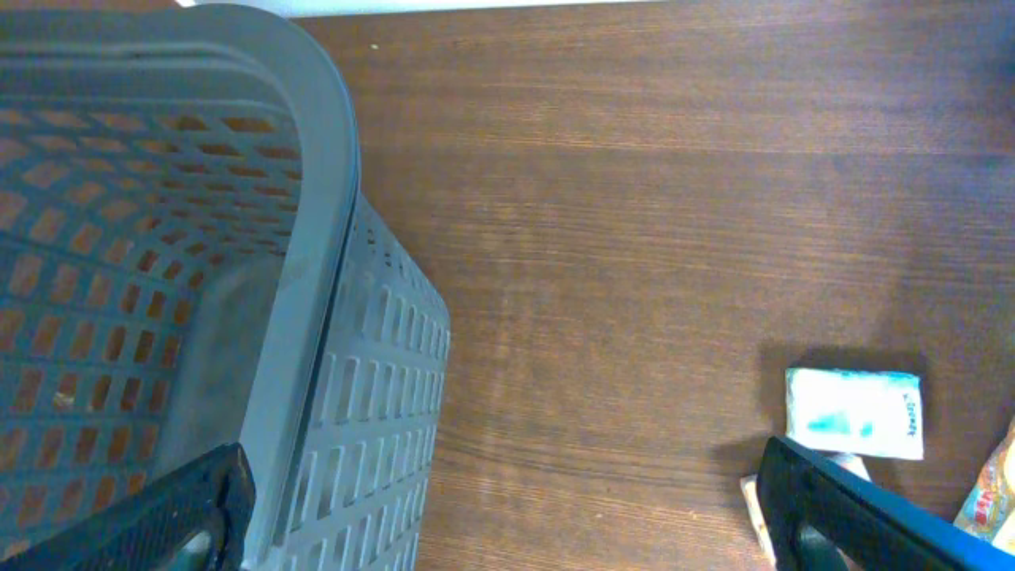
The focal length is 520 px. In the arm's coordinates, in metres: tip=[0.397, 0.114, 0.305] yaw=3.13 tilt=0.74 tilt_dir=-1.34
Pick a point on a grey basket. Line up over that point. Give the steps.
Grey basket: at (224, 311)
Going straight down, the gripper lands at: (591, 433)
Gap right in the image ~ -0.305 m
Gap up in the image ~ 0.096 m
Image right, in the arm's axes = (cos(yaw), sin(yaw)) = (cos(3.13), sin(3.13)) = (-1.000, 0.012)
Image up, in the arm's axes = (-sin(yaw), cos(yaw)) = (-0.012, -1.000)
Move = gap right * image right + gap up * image up = -0.305 * (-1.000, 0.012) + 0.096 * (-0.012, -1.000) = (0.304, -0.100) m
New position = tip + move = (0.397, 0.114) + (0.304, -0.100) = (0.701, 0.014) m
Length of the move = sqrt(0.304**2 + (-0.100)**2) = 0.320 m
Lined up already (within 0.02 m)? 0.320 >= 0.02, so no
